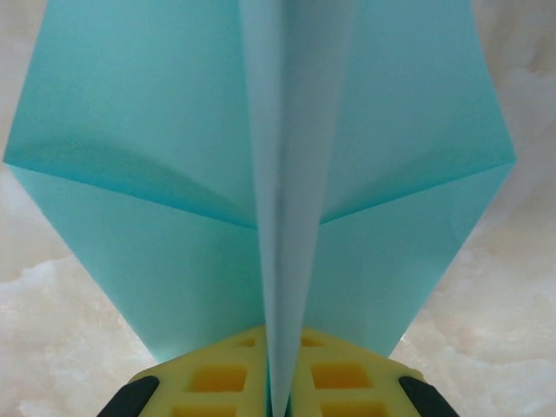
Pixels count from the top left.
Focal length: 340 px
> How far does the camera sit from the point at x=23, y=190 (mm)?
87 mm
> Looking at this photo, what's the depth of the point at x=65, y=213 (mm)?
89 mm
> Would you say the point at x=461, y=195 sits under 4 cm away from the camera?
no
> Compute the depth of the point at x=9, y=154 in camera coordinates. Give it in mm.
84 mm
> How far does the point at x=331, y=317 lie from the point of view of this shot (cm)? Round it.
10 cm
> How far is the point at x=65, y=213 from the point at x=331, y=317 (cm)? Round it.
8 cm
